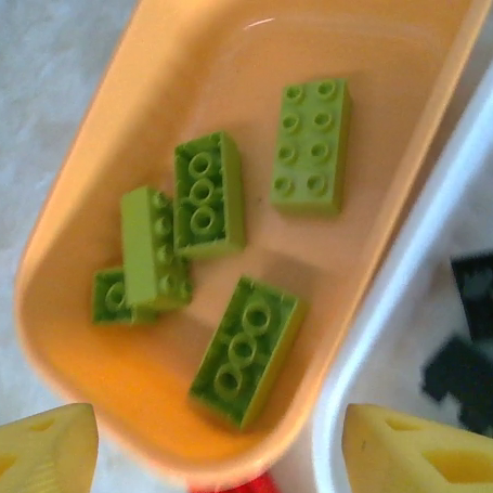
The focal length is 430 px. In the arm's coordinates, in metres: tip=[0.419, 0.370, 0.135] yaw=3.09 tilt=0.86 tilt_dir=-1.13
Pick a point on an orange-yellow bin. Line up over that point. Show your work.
Orange-yellow bin: pixel (199, 67)
Where the gripper would land: (297, 413)
Offset right in the image ≈ -0.064 m
Offset up in the image ≈ 0.195 m
Image right, in the arm's axes = (cos(yaw), sin(yaw)) = (cos(3.09), sin(3.09)) = (-0.999, 0.052)
Image up, in the arm's axes = (-sin(yaw), cos(yaw)) = (-0.052, -0.999)
Move = offset right × image right + offset up × image up = -0.064 × (-0.999, 0.052) + 0.195 × (-0.052, -0.999) = (0.054, -0.198) m
Goal = tip + move = (0.419, 0.370) + (0.054, -0.198) = (0.473, 0.172) m
Length of the move = √(0.054² + (-0.198)²) = 0.205 m
Lined up already (within 0.02 m)? 0.205 ≥ 0.02, so no
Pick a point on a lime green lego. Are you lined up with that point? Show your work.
Lime green lego: pixel (253, 340)
Where the gripper would land: (297, 413)
Offset right in the image ≈ -0.034 m
Offset up in the image ≈ 0.029 m
Image right, in the arm's axes = (cos(yaw), sin(yaw)) = (cos(3.09), sin(3.09)) = (-0.999, 0.052)
Image up, in the arm's axes = (-sin(yaw), cos(yaw)) = (-0.052, -0.999)
Move = offset right × image right + offset up × image up = -0.034 × (-0.999, 0.052) + 0.029 × (-0.052, -0.999) = (0.032, -0.031) m
Goal = tip + move = (0.419, 0.370) + (0.032, -0.031) = (0.451, 0.339) m
Length of the move = √(0.032² + (-0.031)²) = 0.045 m
Lined up (within 0.02 m)? 0.045 ≥ 0.02, so no
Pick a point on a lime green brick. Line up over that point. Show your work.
Lime green brick: pixel (209, 199)
Where the gripper would land: (297, 413)
Offset right in the image ≈ -0.053 m
Offset up in the image ≈ 0.102 m
Image right, in the arm's axes = (cos(yaw), sin(yaw)) = (cos(3.09), sin(3.09)) = (-0.999, 0.052)
Image up, in the arm's axes = (-sin(yaw), cos(yaw)) = (-0.052, -0.999)
Move = offset right × image right + offset up × image up = -0.053 × (-0.999, 0.052) + 0.102 × (-0.052, -0.999) = (0.048, -0.105) m
Goal = tip + move = (0.419, 0.370) + (0.048, -0.105) = (0.467, 0.265) m
Length of the move = √(0.048² + (-0.105)²) = 0.115 m
Lined up already (within 0.02 m)? 0.115 ≥ 0.02, so no
